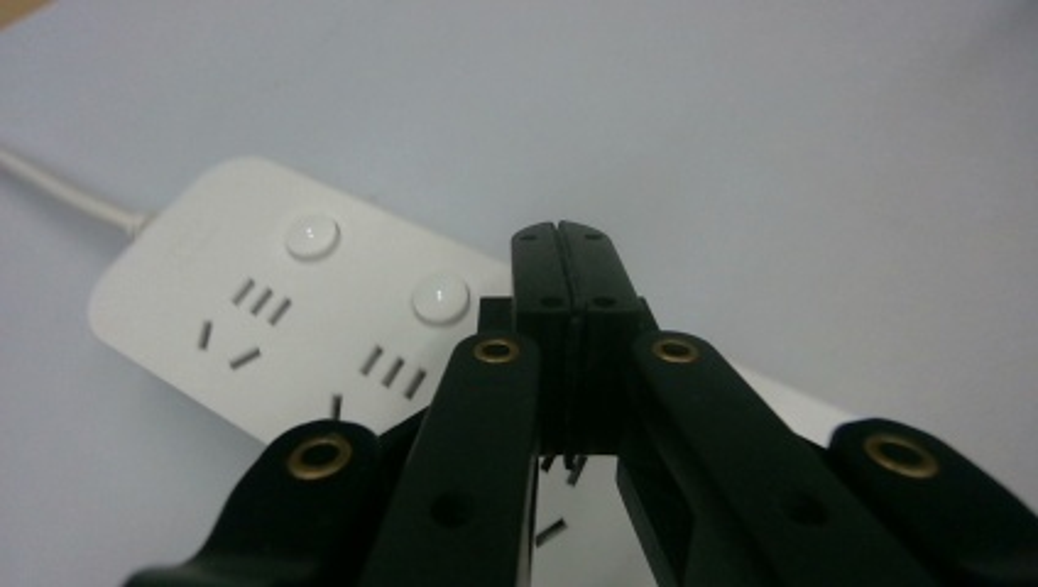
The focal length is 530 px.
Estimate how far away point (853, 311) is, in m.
0.16
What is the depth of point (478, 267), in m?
0.14
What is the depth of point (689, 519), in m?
0.06
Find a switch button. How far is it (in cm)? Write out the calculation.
Location: (444, 294)
Opposite edges: (412, 298), (468, 298)
Size in the image = 468 - 412 = 56 px
Real size: about 1.5 cm
Distance = focal length * real size / size in the image = 530 * 1.5 / 56 = 14.2 cm
